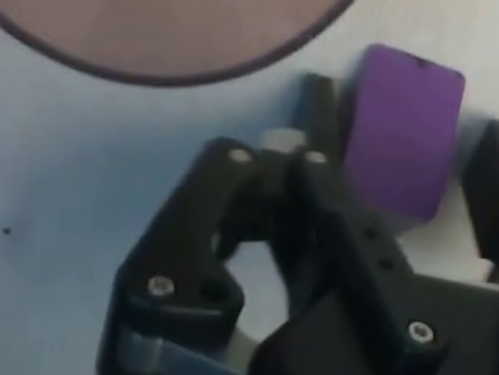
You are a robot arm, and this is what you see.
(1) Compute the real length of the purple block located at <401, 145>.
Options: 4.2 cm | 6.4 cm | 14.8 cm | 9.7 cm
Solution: 4.2 cm
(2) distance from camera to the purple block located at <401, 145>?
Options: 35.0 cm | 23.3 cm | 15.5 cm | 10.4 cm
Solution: 23.3 cm
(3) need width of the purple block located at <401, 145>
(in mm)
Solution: 28 mm
